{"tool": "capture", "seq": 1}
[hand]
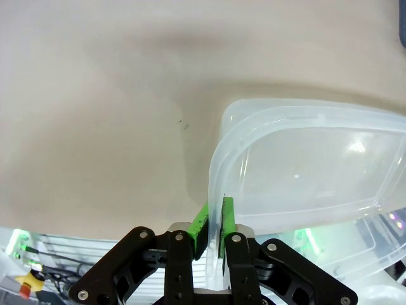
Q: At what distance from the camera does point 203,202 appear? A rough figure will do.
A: 25 cm
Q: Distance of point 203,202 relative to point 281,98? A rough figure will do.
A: 14 cm
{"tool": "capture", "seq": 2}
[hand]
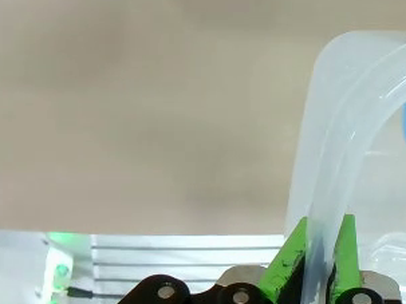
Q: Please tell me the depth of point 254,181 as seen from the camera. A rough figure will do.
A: 42 cm
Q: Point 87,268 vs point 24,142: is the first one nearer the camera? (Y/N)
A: N
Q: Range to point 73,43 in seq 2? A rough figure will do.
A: 34 cm
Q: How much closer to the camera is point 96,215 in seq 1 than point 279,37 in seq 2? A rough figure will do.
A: 11 cm
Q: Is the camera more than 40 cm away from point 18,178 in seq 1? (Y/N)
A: N
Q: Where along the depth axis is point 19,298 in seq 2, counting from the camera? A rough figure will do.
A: 51 cm
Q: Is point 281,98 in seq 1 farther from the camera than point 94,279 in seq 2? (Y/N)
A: N
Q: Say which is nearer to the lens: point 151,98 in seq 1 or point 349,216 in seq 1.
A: point 151,98 in seq 1
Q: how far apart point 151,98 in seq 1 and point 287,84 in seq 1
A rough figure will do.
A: 12 cm
